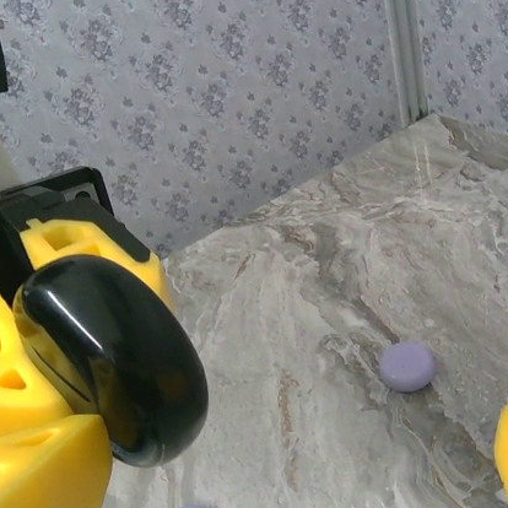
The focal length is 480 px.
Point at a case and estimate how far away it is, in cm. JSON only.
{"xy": [118, 355], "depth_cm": 8.1}
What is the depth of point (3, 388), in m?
0.094
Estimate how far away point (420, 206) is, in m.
0.641
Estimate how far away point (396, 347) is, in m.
0.447
